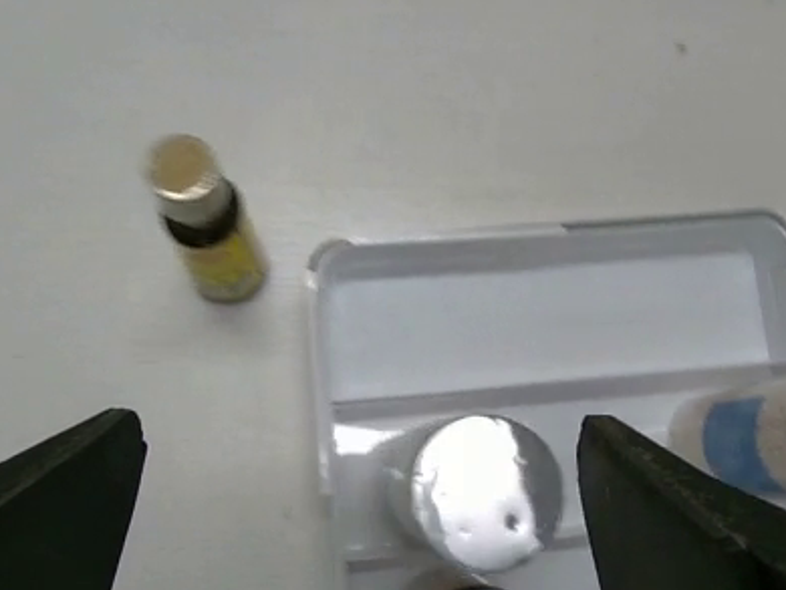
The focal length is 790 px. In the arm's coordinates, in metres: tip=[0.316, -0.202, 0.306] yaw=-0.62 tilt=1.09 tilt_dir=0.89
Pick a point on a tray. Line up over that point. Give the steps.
Tray: at (553, 325)
Going straight down, the gripper lands at: (319, 477)
Error right in the image ≈ 0.133 m
Error up in the image ≈ 0.088 m
Image right, in the arm's axes = (cos(yaw), sin(yaw)) = (cos(-0.62), sin(-0.62)) = (0.814, -0.581)
Image up, in the arm's axes = (-sin(yaw), cos(yaw)) = (0.581, 0.814)
Move = error right · image right + error up · image up = 0.133 · (0.814, -0.581) + 0.088 · (0.581, 0.814) = (0.159, -0.006) m
Goal = tip + move = (0.316, -0.202) + (0.159, -0.006) = (0.475, -0.208) m
Distance to move = √(0.159² + (-0.006)²) = 0.159 m
Lined up before the move (within 0.02 m)? 0.159 ≥ 0.02, so no
